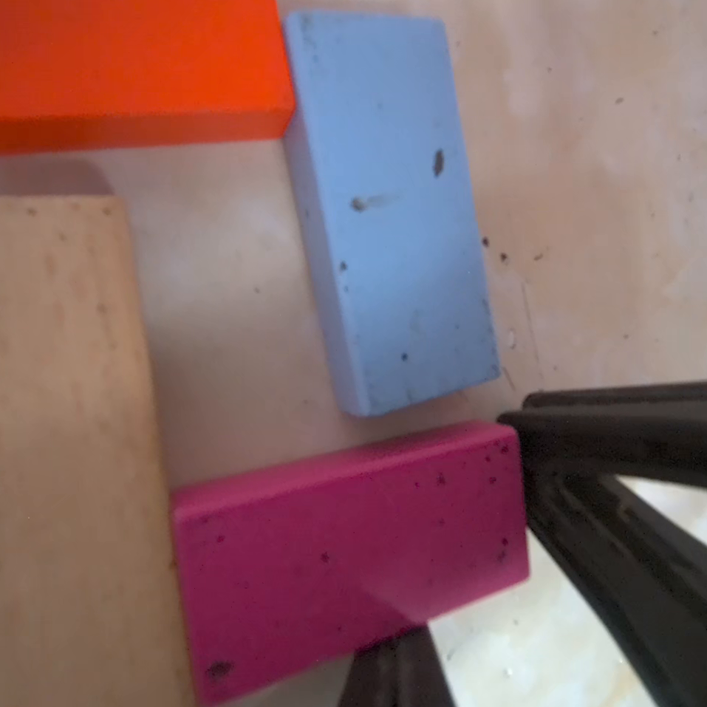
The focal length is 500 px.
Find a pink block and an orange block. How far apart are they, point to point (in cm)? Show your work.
Pink block: pixel (332, 550), depth ≈ 7.8 cm
Orange block: pixel (51, 39), depth ≈ 6.4 cm
Difference across the image ≈ 7.5 cm
Depth difference = 7.8 - 6.4 = 1.4 cm
Total distance = √(difference across the image² + depth difference²) = √(7.5² + 1.4²) = 7.6 cm
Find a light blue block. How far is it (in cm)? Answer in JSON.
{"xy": [376, 153], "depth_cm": 8.1}
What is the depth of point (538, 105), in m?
0.113
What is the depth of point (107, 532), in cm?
6.6
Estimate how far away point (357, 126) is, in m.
0.080
